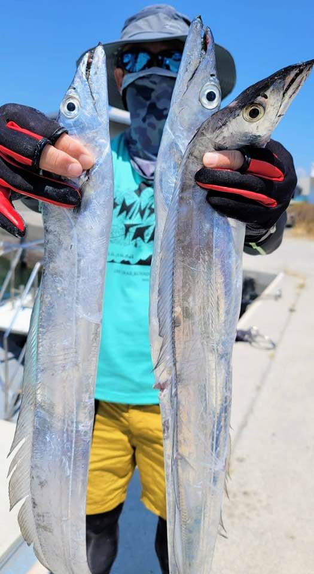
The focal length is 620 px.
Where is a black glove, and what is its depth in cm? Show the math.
Location: (252, 188)
Opposite edges: (213, 205), (293, 168)
Apparent span = sqrt((293 - 213)^2 + (205 - 168)^2) = 88 px
Physical span ≈ 13.1 cm
Depth = focal length * physical span / apparent span = 620 * 13.1 / 88 = 92.3 cm
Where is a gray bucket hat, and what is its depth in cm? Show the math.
Location: (158, 31)
Opposite edges: (84, 52), (230, 54)
Apparent span = sqrt((230 - 84)^2 + (54 - 52)^2) = 146 px
Physical span ≈ 30.4 cm
Depth = focal length * physical span / apparent span = 620 * 30.4 / 146 = 129.1 cm
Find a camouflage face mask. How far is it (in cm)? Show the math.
Location: (147, 118)
Opposite edges: (141, 174), (152, 74)
Apparent span = sqrt((152 - 141)^2 + (174 - 74)^2) = 101 px
Physical span ≈ 20.9 cm
Depth = focal length * physical span / apparent span = 620 * 20.9 / 101 = 128.3 cm
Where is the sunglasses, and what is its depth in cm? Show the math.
Location: (149, 60)
Opposite edges: (116, 60), (180, 60)
Apparent span = 180 - 116 = 64 px
Physical span ≈ 13.0 cm
Depth = focal length * physical span / apparent span = 620 * 13.0 / 64 = 125.9 cm
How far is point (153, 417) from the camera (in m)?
1.298
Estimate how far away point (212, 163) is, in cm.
86.8
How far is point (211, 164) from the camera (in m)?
0.870
